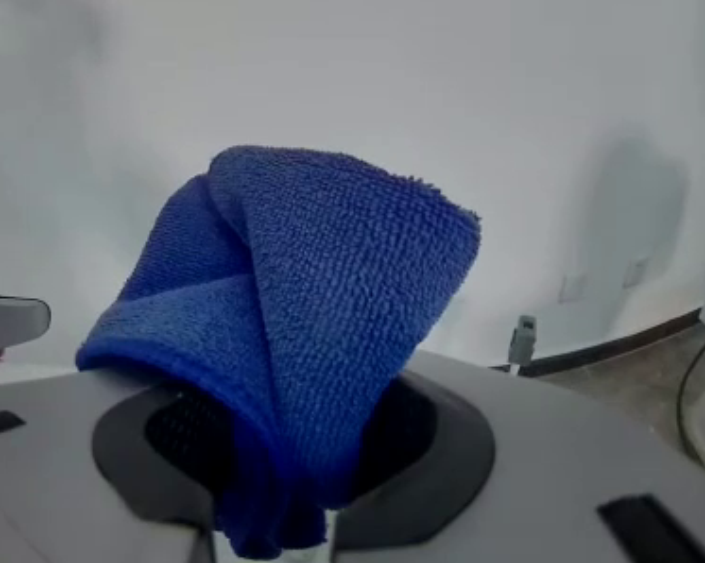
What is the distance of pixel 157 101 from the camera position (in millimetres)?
512

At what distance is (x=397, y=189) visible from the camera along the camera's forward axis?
0.077 metres

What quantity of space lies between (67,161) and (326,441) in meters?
0.942

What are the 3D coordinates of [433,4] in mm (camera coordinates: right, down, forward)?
(202, -550, 416)

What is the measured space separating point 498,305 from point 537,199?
1.013ft

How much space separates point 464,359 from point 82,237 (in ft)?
3.881

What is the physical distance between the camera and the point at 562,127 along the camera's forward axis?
1.807ft

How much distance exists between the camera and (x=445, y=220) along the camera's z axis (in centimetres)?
7.6

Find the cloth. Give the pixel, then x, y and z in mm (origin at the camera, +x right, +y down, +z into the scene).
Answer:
[305,299], at (-12, 5, 78)

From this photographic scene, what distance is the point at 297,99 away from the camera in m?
0.528

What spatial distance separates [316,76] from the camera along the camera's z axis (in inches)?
19.74

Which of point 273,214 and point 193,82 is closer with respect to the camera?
point 273,214

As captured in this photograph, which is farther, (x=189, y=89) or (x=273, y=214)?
(x=189, y=89)

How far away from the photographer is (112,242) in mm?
673

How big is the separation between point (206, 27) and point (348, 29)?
0.339 metres

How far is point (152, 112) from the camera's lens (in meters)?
0.526

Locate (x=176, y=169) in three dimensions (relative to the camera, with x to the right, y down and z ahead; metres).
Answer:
(-0.456, -0.275, 0.610)
